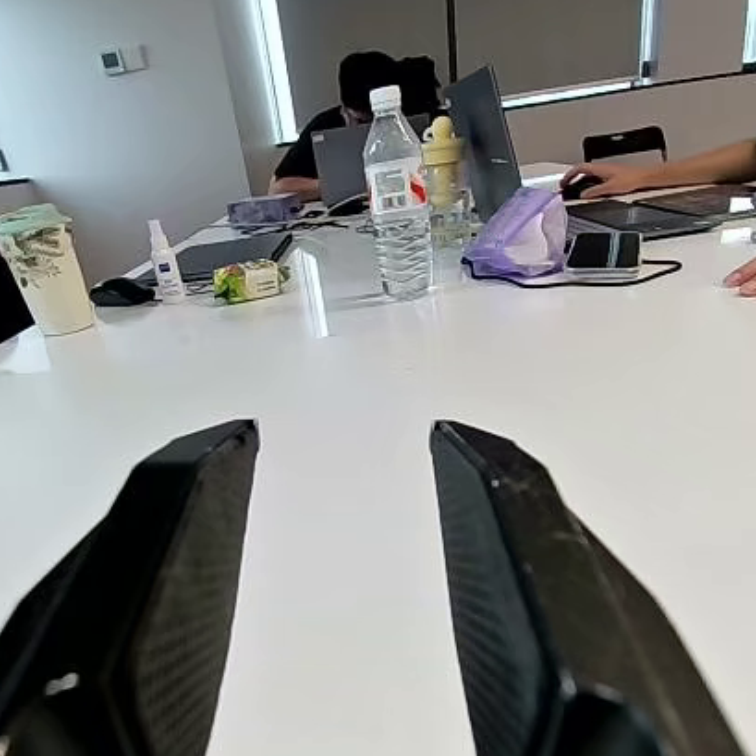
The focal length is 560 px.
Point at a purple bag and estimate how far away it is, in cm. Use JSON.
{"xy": [518, 243], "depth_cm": 63.5}
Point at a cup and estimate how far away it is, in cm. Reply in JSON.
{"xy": [34, 237], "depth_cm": 65.2}
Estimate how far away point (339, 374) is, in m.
0.466
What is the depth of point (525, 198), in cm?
67.8
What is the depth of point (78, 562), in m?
0.062
